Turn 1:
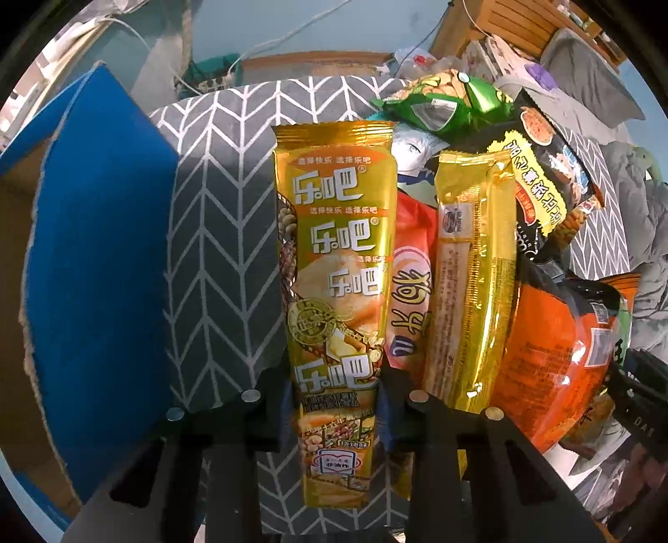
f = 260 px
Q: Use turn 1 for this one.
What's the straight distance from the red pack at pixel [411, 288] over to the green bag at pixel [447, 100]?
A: 0.111 m
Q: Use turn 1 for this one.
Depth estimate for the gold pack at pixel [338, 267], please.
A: 0.079 m
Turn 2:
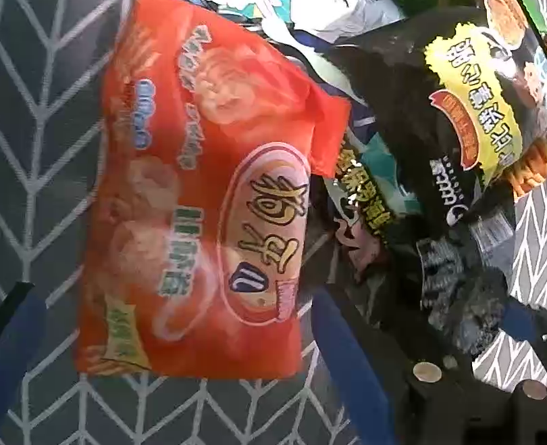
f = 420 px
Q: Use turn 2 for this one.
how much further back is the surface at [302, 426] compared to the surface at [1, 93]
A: 0.076 m
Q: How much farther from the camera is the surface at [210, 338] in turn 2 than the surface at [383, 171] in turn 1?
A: 0.086 m
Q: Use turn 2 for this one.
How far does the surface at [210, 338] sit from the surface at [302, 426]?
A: 0.091 m
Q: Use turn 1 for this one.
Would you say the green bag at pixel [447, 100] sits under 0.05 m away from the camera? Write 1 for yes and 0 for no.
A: 0
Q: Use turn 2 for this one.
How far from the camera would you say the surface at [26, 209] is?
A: 0.142 m
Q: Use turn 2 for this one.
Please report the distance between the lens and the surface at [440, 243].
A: 0.172 m
